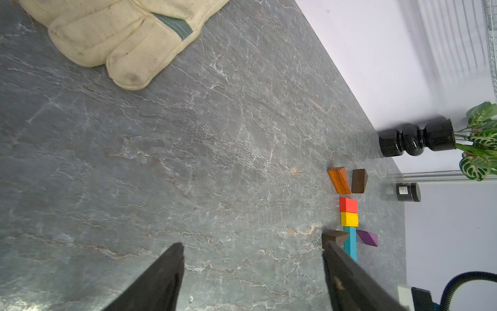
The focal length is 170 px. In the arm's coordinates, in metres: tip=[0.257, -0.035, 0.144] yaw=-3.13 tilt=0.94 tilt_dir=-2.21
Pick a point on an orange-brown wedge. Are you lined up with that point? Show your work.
Orange-brown wedge: pixel (339, 179)
Going straight down, the gripper lands at: (176, 224)
Error right in the image ≈ 0.337 m
Error up in the image ≈ 0.062 m
Image right, in the arm's axes = (cos(yaw), sin(yaw)) = (cos(-3.13), sin(-3.13)) = (-1.000, -0.012)
Image up, in the arm's axes = (-sin(yaw), cos(yaw)) = (0.012, -1.000)
Move = error right * image right + error up * image up = 0.337 * (-1.000, -0.012) + 0.062 * (0.012, -1.000) = (-0.336, -0.066) m
Target = tip + move = (0.257, -0.035) + (-0.336, -0.066) = (-0.079, -0.101) m
Distance to move = sqrt((-0.336)^2 + (-0.066)^2) = 0.342 m
Lined up (within 0.02 m)? 0.342 >= 0.02, so no
